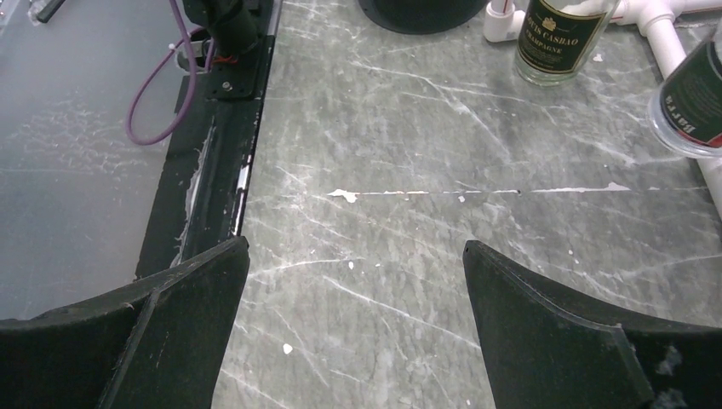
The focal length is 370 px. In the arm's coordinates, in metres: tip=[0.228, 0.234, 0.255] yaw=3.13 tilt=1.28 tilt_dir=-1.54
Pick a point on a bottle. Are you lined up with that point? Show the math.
Bottle: at (564, 25)
Where the gripper would land if lowered straight down: (393, 317)
Gap right in the picture: about 0.183 m
Gap up in the picture: about 0.265 m
Picture right, in the arm's axes = (cos(yaw), sin(yaw)) = (cos(3.13), sin(3.13)) = (-1.000, 0.012)
Picture up, in the arm's axes = (-sin(yaw), cos(yaw)) = (-0.012, -1.000)
Move = gap right * picture right + gap up * picture up = 0.183 * (-1.000, 0.012) + 0.265 * (-0.012, -1.000) = (-0.186, -0.263) m
Target = tip + move = (0.228, 0.234) + (-0.186, -0.263) = (0.042, -0.029) m
Length of the move = sqrt((-0.186)^2 + (-0.263)^2) = 0.322 m
Lined up (within 0.02 m)? 0.322 >= 0.02, so no
